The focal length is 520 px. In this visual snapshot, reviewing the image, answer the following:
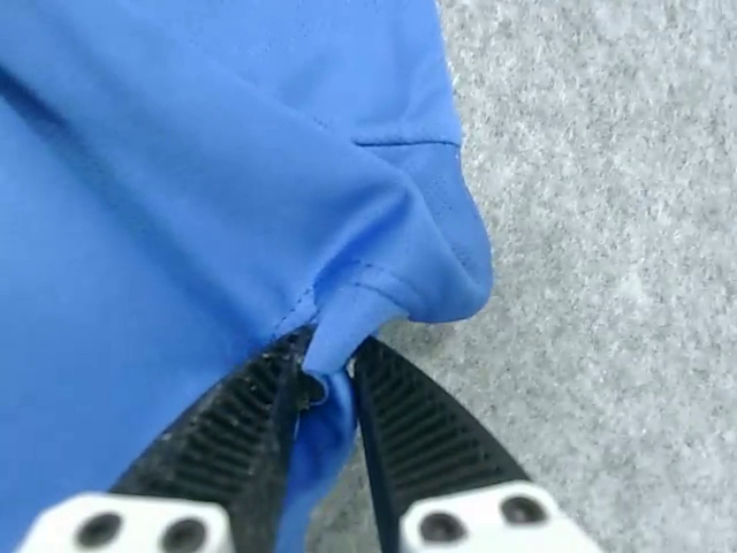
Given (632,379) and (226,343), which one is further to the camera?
(632,379)

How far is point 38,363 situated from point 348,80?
0.316ft

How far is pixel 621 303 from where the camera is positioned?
0.562ft

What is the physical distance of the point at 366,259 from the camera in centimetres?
12.5

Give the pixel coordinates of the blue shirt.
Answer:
(209,173)

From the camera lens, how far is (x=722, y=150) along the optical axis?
0.609 feet

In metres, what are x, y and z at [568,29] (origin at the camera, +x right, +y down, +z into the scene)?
(0.061, -0.071, 0.156)

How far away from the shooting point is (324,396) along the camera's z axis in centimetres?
12.1

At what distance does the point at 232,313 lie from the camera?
0.423 ft

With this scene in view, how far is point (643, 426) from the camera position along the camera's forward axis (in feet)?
0.578

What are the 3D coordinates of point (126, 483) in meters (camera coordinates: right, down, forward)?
(-0.037, 0.033, 0.082)

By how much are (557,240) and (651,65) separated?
67 millimetres

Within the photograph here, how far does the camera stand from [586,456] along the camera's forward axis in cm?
16.7

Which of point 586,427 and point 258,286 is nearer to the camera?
point 258,286

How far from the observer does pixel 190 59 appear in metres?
0.117

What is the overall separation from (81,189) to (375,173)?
6.7 centimetres

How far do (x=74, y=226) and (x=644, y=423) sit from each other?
7.11 inches

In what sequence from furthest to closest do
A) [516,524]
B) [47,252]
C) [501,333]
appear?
[501,333]
[47,252]
[516,524]
